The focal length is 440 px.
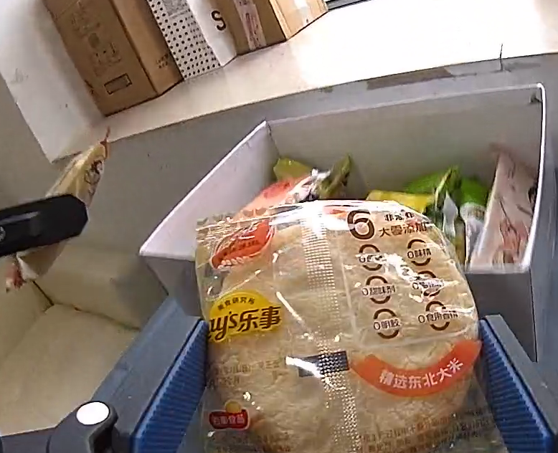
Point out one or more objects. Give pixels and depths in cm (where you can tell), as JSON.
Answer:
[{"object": "clear rice cracker packet", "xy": [340, 358]}, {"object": "white box", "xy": [533, 287], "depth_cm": 18.1}]

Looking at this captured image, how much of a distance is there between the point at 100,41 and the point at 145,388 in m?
0.933

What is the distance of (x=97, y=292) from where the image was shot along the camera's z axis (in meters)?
0.970

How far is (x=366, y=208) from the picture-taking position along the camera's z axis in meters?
0.127

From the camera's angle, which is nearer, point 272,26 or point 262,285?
point 262,285

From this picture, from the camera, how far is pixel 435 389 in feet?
0.318

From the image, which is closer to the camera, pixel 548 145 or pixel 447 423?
pixel 447 423

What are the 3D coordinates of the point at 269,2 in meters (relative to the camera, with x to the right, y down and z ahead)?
(-0.028, -0.417, 0.751)

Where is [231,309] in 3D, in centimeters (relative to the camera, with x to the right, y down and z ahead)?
(-1.3, 2.2, 11.9)

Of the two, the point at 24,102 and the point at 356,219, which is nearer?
the point at 356,219

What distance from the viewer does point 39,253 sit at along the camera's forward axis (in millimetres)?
169

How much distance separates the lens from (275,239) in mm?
126

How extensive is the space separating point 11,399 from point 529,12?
131.4 cm

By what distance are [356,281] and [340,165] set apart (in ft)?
1.063

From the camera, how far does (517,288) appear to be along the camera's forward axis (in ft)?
0.579

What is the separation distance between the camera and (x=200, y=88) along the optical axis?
29.05 inches

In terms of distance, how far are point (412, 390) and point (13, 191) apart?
1.342 metres

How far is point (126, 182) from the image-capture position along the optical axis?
77.3 centimetres
